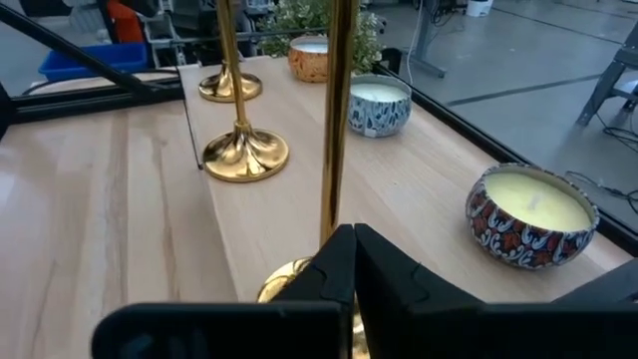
Which is the closer of the two, the point at <584, 147> or the point at <98, 181>? -> the point at <98, 181>
Taking 10 centimetres as the threshold, is the point at <238, 202> beyond it from the camera? -> yes
Which is the more distant of the point at <210, 268> and the point at <619, 93>? -> the point at <619, 93>
depth from camera for the point at <21, 317>
Spell it out. -> thirty centimetres
